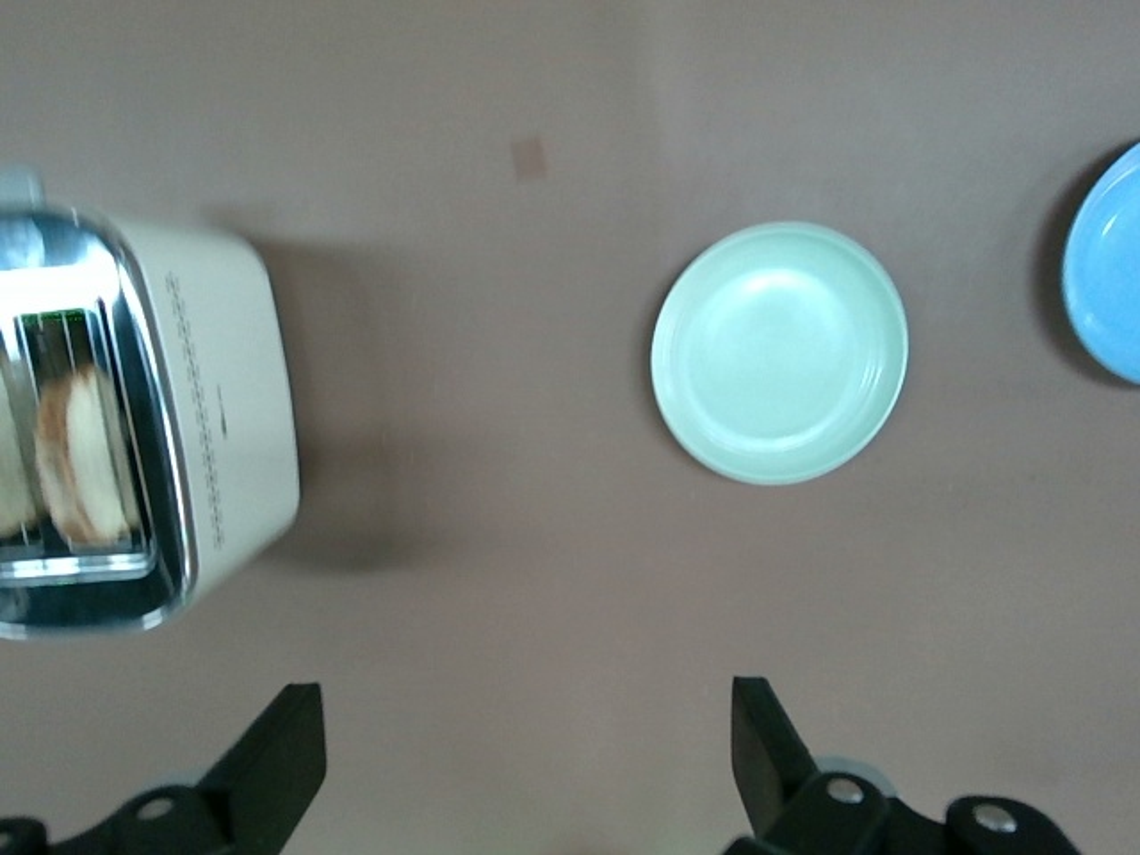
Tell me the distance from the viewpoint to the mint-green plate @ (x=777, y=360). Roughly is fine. about 0.55 m
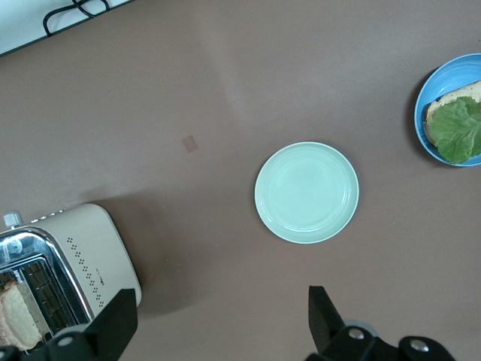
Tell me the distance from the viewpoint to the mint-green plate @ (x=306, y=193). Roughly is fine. about 0.57 m
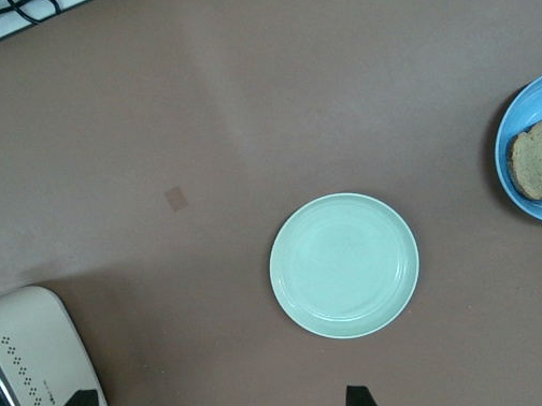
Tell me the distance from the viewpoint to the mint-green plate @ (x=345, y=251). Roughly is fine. about 0.57 m
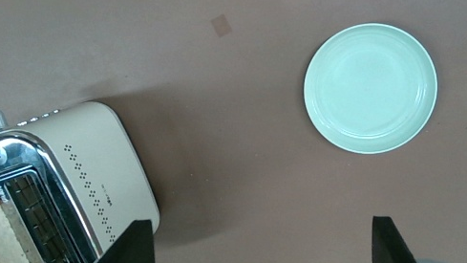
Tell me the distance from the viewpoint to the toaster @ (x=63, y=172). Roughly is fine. about 0.44 m
